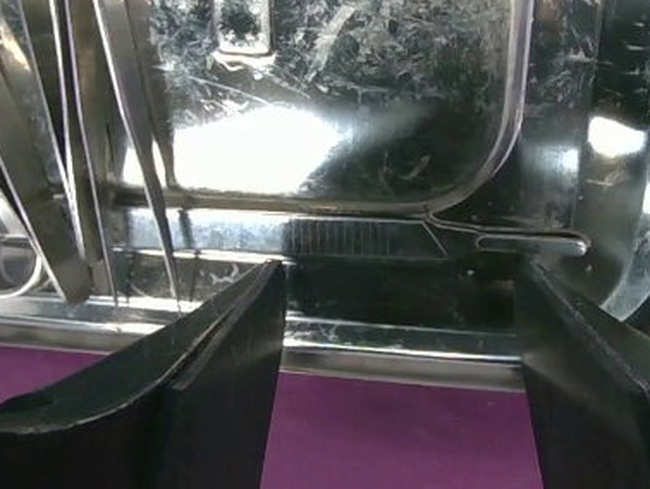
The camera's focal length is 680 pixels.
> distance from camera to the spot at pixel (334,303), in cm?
16.0 cm
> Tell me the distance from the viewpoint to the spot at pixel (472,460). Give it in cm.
17.1 cm
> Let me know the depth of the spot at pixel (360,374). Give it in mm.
163 mm
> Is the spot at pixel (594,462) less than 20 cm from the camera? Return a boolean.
true
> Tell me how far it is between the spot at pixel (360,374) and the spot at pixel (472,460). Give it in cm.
3.8 cm
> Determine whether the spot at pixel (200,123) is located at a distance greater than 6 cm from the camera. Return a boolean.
true
